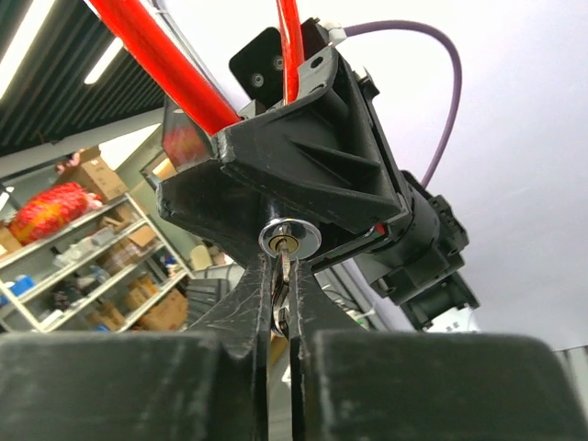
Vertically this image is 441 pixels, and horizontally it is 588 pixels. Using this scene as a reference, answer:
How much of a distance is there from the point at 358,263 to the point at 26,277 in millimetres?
3443

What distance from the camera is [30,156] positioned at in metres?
3.74

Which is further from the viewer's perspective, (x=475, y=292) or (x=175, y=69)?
(x=475, y=292)

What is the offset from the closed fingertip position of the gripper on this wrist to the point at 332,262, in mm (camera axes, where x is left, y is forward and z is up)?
(-22, 39, -2)

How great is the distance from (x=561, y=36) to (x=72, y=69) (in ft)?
12.40

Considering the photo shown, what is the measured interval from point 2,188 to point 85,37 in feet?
5.37

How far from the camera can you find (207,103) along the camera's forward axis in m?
0.13

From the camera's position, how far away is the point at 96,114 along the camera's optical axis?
4.28 meters

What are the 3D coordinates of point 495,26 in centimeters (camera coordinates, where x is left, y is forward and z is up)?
(-24.6, 48.3, 23.7)

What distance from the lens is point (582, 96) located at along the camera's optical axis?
18.98 inches

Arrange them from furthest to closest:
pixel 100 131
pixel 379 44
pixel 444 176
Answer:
pixel 100 131 → pixel 444 176 → pixel 379 44

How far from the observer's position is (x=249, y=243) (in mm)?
151

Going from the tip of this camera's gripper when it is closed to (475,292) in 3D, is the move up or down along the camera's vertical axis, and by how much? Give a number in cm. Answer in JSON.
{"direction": "down", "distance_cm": 10.1}

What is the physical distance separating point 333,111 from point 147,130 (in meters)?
5.20

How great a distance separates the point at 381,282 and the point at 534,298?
437 millimetres

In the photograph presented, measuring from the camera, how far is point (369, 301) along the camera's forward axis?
2.349 ft

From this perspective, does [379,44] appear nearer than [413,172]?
Yes

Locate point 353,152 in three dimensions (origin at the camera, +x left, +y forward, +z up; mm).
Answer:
(-26, 175, 30)

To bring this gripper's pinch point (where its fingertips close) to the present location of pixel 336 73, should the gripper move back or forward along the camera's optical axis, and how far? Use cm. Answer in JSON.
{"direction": "forward", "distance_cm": 4.1}

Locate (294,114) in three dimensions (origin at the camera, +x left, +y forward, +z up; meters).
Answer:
(0.000, 0.153, 0.041)

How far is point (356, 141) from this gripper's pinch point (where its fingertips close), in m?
0.07

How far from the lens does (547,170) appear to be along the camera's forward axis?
0.53m

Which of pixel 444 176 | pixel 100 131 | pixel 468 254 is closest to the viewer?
pixel 444 176

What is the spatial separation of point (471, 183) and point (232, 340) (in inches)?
22.67

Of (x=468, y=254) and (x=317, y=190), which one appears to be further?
(x=468, y=254)

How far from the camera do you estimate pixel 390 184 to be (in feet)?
0.54

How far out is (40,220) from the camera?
124.57 inches
